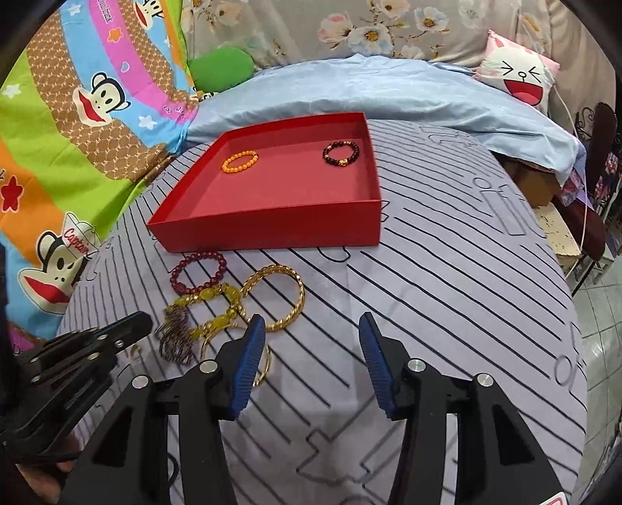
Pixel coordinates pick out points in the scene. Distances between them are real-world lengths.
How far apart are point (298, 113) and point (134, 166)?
40.9 cm

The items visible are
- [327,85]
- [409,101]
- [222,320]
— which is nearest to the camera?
[222,320]

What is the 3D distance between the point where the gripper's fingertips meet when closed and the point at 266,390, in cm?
6.7

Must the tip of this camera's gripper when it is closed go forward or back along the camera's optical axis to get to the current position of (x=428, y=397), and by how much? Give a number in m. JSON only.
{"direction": "back", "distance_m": 0.070}

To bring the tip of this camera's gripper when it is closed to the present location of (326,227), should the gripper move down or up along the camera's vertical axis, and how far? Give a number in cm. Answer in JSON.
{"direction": "up", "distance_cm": 6.5}

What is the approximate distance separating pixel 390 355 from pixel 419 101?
556 mm

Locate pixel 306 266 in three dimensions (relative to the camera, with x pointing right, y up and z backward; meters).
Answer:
(-0.005, -0.004, -0.211)

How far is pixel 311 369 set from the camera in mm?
155

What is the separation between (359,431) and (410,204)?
0.216 meters

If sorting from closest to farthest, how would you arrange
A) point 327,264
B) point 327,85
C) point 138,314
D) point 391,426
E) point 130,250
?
point 391,426 → point 138,314 → point 327,264 → point 130,250 → point 327,85

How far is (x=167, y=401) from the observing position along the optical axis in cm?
6.2

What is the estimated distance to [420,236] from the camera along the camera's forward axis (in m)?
0.208

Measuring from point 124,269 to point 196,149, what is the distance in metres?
0.354

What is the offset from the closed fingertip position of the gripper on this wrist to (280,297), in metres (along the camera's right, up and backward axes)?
(-0.028, 0.007, -0.068)

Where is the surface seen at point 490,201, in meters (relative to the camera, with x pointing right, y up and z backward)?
(0.209, 0.071, -0.220)

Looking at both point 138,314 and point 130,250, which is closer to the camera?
point 138,314

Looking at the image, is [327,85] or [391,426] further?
[327,85]

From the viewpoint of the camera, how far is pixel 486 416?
4.7cm

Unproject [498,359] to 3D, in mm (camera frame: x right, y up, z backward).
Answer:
(136, -72, -126)

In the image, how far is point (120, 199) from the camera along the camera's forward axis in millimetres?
391

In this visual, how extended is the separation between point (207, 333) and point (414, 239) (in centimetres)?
20.2

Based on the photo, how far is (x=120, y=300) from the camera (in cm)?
22.8

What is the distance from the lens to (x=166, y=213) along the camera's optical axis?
248 mm

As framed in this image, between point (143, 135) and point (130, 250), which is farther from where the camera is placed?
point (143, 135)

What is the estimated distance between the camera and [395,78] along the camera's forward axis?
56.9 centimetres

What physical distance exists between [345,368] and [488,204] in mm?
238

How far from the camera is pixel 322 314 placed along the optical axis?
0.181m
